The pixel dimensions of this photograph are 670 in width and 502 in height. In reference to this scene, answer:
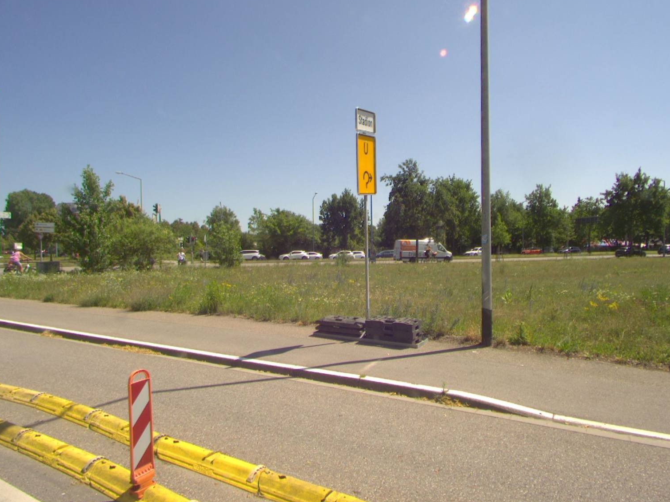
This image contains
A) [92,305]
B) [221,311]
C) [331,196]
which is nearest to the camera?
[221,311]

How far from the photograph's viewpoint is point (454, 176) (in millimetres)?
73604

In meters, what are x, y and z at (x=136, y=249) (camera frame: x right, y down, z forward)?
(-12.78, -0.08, 28.26)

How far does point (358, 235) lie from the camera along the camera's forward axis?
259ft

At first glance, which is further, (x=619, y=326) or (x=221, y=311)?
(x=221, y=311)

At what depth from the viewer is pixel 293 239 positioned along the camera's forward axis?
70.6 meters

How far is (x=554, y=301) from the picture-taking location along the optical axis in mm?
10760

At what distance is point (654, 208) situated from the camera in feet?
173

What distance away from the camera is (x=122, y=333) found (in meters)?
7.99

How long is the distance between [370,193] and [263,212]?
64991 millimetres

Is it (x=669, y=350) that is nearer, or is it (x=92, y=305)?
(x=669, y=350)

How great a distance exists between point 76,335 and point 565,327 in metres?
8.47

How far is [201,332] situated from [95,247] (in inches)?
800

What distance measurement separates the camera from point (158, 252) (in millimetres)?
27610

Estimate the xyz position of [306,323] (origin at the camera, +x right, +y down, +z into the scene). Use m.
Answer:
(-0.53, 1.32, 8.28)

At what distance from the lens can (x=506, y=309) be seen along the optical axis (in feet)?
31.7

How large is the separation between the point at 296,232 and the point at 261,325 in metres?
60.6

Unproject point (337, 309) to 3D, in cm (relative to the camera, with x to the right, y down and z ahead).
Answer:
(6, 116, 904)

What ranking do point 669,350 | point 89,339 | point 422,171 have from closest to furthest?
1. point 669,350
2. point 89,339
3. point 422,171

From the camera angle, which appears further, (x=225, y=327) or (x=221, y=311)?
(x=221, y=311)

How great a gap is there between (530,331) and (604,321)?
6.14ft

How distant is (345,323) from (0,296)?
13715 millimetres

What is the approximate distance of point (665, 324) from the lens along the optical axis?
278 inches
